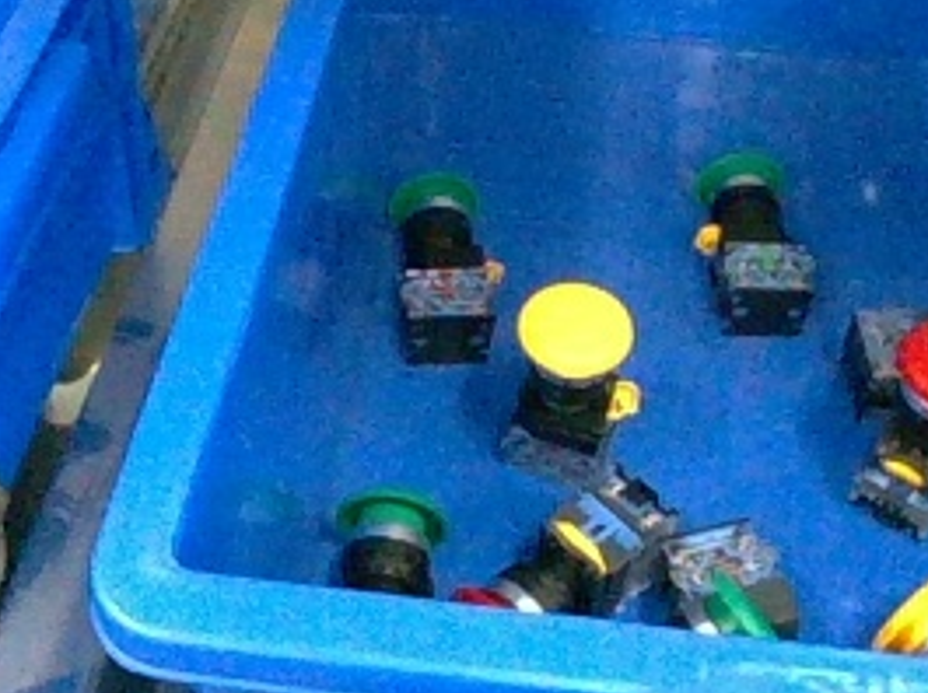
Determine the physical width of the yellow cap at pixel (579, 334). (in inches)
1.6
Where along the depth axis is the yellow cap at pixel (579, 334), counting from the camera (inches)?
19.9
